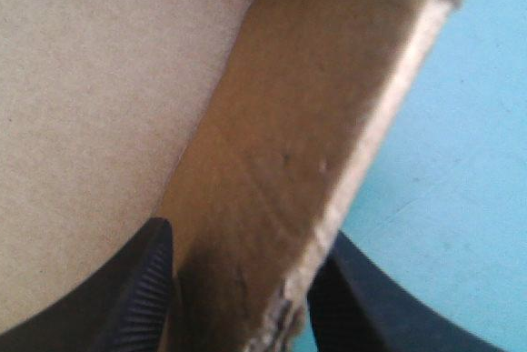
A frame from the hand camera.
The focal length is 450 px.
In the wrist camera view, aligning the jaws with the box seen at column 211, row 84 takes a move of 11 mm to the left and 31 mm up.
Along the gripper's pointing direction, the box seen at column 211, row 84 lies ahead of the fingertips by 63 mm.
